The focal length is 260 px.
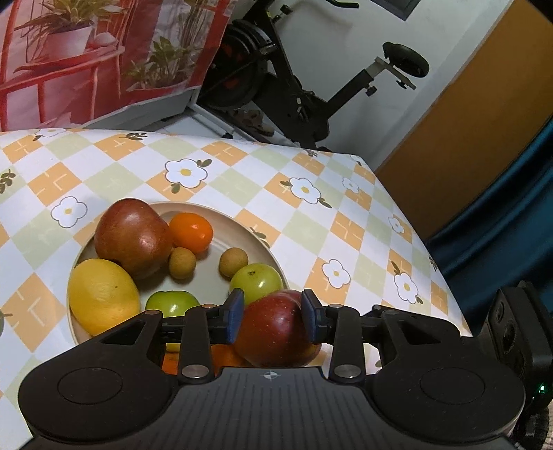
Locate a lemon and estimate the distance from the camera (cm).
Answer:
[103, 294], 14.0 cm

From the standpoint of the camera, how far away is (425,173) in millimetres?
714

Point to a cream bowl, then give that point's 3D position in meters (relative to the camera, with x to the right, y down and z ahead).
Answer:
(213,231), at (-0.055, -0.003, 0.243)

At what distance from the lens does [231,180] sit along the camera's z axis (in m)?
0.336

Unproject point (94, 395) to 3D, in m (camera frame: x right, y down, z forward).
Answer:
(-0.043, 0.040, 0.043)

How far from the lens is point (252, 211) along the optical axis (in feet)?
1.043

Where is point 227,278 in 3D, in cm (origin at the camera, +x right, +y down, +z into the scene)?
(-4.2, 4.3, 24.4)

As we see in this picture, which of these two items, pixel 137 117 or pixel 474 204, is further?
pixel 137 117

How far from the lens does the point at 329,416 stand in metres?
0.045

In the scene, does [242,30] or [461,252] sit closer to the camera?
[461,252]

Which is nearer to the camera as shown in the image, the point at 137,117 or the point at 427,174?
the point at 427,174

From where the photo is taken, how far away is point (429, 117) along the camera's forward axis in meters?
0.614

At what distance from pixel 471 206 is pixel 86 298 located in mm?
965

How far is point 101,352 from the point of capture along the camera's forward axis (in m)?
0.060

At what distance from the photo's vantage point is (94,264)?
0.148m

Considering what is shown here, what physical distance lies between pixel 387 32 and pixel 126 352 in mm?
1427

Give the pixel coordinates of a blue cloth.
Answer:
(501,214)

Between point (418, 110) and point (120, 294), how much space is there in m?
1.409

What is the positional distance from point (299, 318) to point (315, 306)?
2.5 cm

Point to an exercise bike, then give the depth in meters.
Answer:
[287,80], 0.975 meters

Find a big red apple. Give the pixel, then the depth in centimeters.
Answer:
(276,331), 13.6 centimeters

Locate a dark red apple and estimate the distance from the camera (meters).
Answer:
(133,237), 0.170 meters

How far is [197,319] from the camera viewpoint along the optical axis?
91 mm
